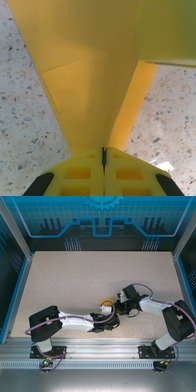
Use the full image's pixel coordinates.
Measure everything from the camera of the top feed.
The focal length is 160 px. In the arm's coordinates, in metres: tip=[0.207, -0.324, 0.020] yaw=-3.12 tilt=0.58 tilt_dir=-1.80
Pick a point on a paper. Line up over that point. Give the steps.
Paper: pixel (90, 73)
Going straight down, the gripper lands at: (102, 151)
Error right in the picture ≈ -0.009 m
Error up in the picture ≈ 0.051 m
Picture right, in the arm's axes = (cos(yaw), sin(yaw)) = (cos(-3.12), sin(-3.12)) = (-1.000, -0.022)
Picture up, in the arm's axes = (-sin(yaw), cos(yaw)) = (0.022, -1.000)
Move = error right · picture right + error up · picture up = -0.009 · (-1.000, -0.022) + 0.051 · (0.022, -1.000) = (0.010, -0.051) m
Target = tip + move = (0.207, -0.324) + (0.010, -0.051) = (0.217, -0.375) m
Length of the move = √(0.010² + (-0.051)²) = 0.052 m
Lined up already (within 0.02 m)? 0.052 ≥ 0.02, so no
